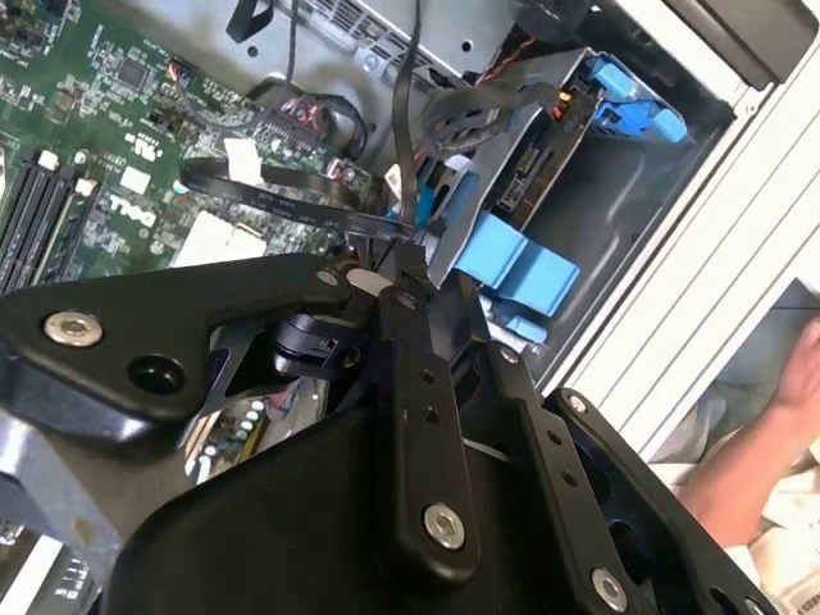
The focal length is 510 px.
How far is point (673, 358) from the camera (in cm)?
46.5
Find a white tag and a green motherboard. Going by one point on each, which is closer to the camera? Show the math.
White tag: pixel (244, 156), depth ≈ 20.7 cm
Green motherboard: pixel (98, 128), depth ≈ 28.2 cm
Comparison: 20.7 < 28.2
Closer to the camera: white tag
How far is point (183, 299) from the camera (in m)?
0.082
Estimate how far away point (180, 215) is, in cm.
30.7
